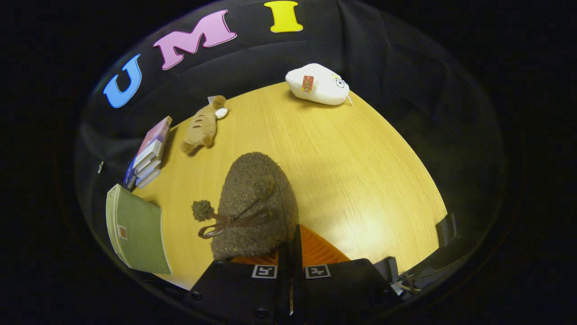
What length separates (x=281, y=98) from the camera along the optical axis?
45.9 cm

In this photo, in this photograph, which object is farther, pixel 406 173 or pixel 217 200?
pixel 217 200

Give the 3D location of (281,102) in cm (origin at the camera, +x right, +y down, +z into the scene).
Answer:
(-3.8, -24.6, 44.0)

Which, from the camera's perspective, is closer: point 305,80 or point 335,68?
point 305,80

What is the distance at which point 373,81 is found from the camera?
572 millimetres

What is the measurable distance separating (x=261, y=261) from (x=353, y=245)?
0.170 metres

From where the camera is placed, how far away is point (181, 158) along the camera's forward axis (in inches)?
15.69

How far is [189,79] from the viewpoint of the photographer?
16.51 inches

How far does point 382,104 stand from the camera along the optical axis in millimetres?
621

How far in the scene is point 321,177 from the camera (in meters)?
0.265

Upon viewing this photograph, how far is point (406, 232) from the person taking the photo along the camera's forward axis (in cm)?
16.8

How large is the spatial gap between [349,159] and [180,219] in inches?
16.81

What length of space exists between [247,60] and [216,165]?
0.557 meters

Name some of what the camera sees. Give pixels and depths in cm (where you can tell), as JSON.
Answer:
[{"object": "fuzzy brown shoe", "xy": [254, 206], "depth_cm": 12.4}, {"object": "white plush", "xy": [317, 84], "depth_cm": 30.9}, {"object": "brown ribbon bow", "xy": [229, 221], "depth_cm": 11.1}, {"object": "green box", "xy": [135, 232]}, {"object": "small pompom", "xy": [203, 209], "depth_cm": 27.3}, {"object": "table", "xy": [342, 171], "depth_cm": 26.4}]

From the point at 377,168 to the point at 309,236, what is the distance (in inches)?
8.37

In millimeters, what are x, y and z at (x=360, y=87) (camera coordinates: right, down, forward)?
(395, -537, 667)

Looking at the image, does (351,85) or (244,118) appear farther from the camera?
(351,85)

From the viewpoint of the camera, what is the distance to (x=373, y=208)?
0.693 ft
